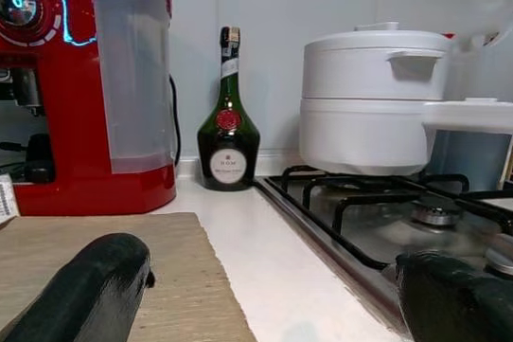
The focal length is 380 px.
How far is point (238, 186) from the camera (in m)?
0.611
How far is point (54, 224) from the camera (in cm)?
43.8
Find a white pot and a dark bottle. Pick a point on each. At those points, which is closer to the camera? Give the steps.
White pot: at (367, 63), depth ≈ 45.5 cm
Dark bottle: at (228, 136), depth ≈ 58.3 cm
Comparison: 45.5 < 58.3
Answer: white pot
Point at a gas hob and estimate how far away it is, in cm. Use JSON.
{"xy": [384, 213], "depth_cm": 44.1}
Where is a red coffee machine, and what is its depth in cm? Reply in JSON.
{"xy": [83, 62], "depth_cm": 42.0}
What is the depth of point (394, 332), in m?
0.238
